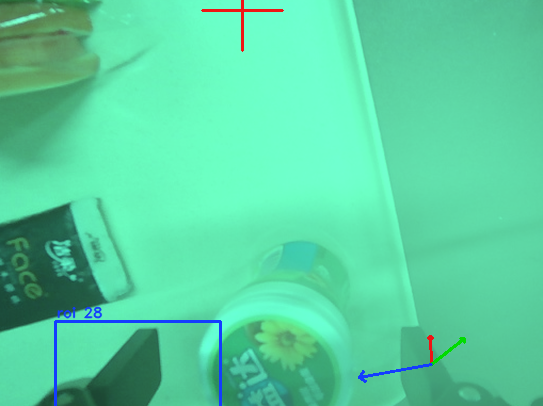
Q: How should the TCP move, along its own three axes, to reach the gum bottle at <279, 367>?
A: Left 0.0 inches / down 0.2 inches / back 0.7 inches
